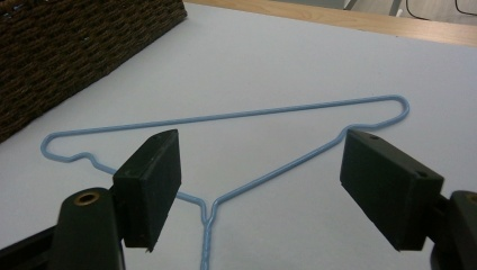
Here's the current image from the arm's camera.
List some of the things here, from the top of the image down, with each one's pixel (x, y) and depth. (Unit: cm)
- brown wicker basket: [51, 51], 29.4 cm
- blue wire hanger: [207, 221], 19.4 cm

